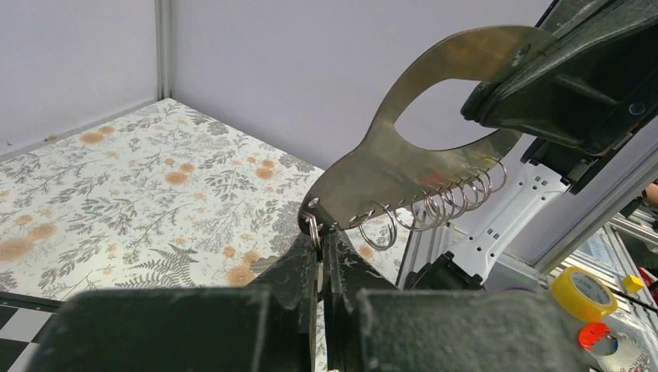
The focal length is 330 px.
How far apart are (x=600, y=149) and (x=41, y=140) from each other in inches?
33.40

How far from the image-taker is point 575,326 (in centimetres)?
64.1

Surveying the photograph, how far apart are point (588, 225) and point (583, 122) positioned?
25.31 inches

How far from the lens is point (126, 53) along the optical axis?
28.97 inches

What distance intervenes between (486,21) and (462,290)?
45.2 cm

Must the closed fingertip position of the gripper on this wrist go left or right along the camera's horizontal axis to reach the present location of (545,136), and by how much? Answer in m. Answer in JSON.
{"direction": "right", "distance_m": 0.100}

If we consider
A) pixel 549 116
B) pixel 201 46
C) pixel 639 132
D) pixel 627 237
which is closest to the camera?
pixel 549 116

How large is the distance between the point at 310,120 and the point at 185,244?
1.318 ft

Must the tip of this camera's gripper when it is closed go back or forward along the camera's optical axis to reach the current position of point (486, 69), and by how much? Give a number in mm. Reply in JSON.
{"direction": "back", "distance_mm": 31}

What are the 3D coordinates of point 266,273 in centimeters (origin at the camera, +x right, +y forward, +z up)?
(-1.7, 8.9, -2.3)

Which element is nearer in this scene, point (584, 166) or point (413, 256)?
point (584, 166)

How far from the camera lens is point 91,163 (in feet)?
2.035

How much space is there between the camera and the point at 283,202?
0.688 meters

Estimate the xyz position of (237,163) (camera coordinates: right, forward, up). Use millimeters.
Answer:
(-206, 742, 57)

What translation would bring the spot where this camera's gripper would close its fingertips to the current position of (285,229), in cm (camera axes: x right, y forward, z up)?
(-8.3, 48.1, -5.6)

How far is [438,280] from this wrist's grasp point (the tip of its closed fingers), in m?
0.351

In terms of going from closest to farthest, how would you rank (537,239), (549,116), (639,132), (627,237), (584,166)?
(549,116) < (584,166) < (639,132) < (537,239) < (627,237)

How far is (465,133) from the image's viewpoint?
680 mm

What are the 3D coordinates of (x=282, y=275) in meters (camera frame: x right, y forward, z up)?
(-0.012, 0.085, -0.022)

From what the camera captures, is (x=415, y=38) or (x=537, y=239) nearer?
(x=415, y=38)

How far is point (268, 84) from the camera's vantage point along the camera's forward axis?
2.562ft

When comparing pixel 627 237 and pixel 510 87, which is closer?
pixel 510 87

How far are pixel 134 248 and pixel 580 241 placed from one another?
2.710 feet

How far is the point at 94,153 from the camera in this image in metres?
0.643

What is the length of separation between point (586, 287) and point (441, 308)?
845 millimetres

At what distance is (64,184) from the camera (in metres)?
0.568

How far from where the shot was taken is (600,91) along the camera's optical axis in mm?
145
